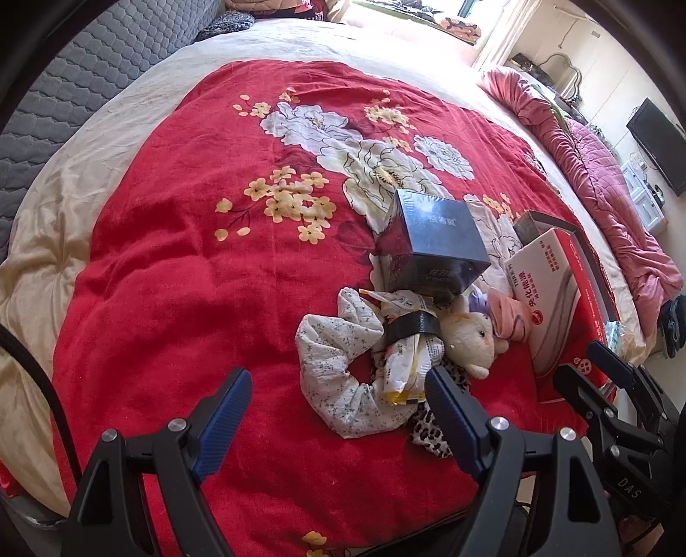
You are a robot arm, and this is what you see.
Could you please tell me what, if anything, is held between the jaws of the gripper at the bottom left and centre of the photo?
Nothing; the jaws are open and empty.

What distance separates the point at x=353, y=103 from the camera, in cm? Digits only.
36.1

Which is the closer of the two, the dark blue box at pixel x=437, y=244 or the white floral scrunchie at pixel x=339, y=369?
white floral scrunchie

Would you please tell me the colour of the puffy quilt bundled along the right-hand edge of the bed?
Pink.

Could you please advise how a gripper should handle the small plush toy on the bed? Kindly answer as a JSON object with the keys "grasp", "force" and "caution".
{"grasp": "close the jaws around the body of the toy", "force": "gentle", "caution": "move nearby items aside first so they are not dragged along"}

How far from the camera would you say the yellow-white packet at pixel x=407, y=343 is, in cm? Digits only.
17.2

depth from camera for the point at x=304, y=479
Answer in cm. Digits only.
14.7

